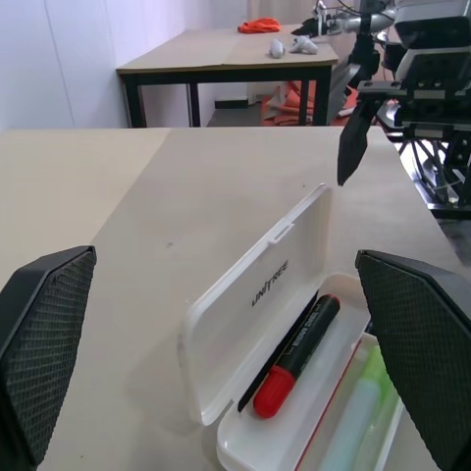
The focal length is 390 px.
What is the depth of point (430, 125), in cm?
26.7
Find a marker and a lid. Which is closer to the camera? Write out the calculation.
Marker: pixel (285, 373), depth ≈ 25.1 cm
Lid: pixel (226, 316), depth ≈ 21.7 cm
Compare the depths: 21.7 < 25.1
Closer: lid
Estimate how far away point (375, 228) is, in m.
0.428
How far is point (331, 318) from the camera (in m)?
0.297
